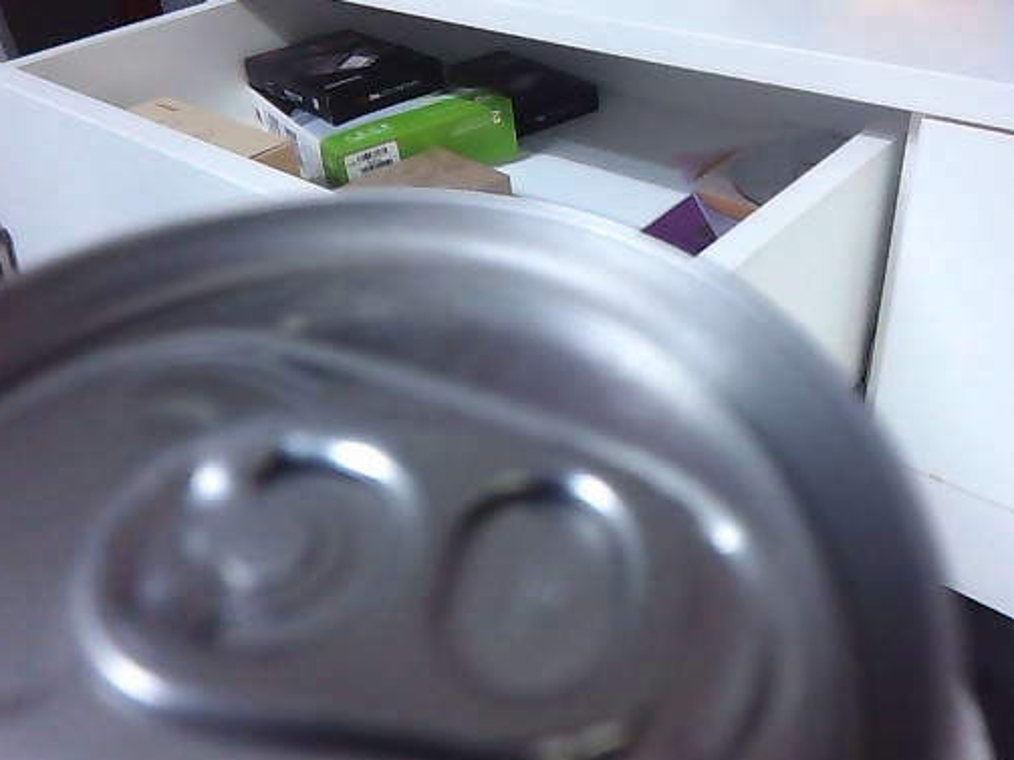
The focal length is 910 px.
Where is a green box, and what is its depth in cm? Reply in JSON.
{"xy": [472, 125], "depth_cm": 64.6}
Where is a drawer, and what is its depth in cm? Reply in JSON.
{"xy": [69, 168], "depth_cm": 57.0}
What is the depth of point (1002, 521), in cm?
46.8
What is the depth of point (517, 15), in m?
0.521
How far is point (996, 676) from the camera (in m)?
0.522
